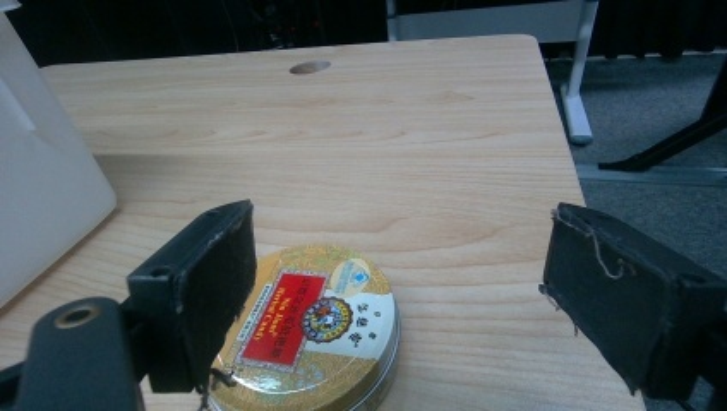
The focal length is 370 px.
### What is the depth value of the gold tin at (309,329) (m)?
Around 0.126 m

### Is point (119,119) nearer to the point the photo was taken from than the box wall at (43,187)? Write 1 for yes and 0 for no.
0

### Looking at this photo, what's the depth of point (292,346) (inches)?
Around 4.8 in

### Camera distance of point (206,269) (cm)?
Around 7.0 cm

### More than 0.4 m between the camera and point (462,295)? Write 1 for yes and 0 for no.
0

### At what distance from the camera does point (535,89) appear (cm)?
Around 30.7 cm

